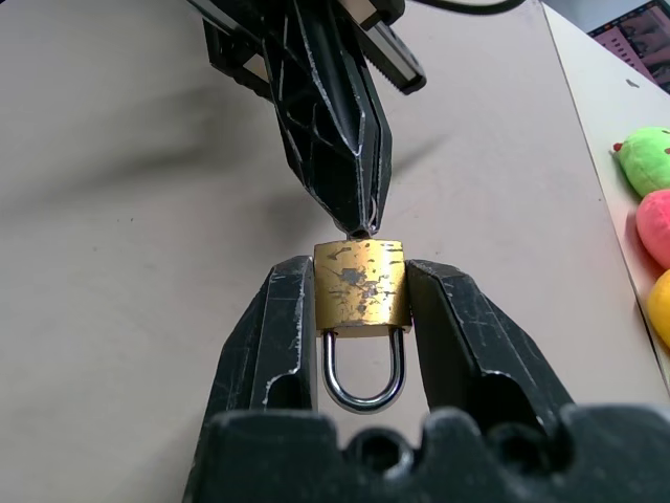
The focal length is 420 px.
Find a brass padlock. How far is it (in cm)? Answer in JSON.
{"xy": [359, 275], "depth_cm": 9.9}
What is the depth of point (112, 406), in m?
0.129
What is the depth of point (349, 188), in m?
0.119
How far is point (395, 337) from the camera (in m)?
0.099
